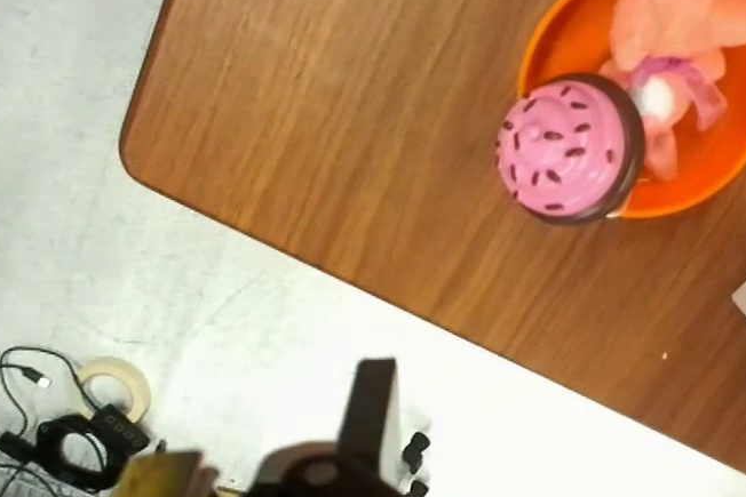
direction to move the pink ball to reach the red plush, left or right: right
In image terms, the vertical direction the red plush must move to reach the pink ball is down.
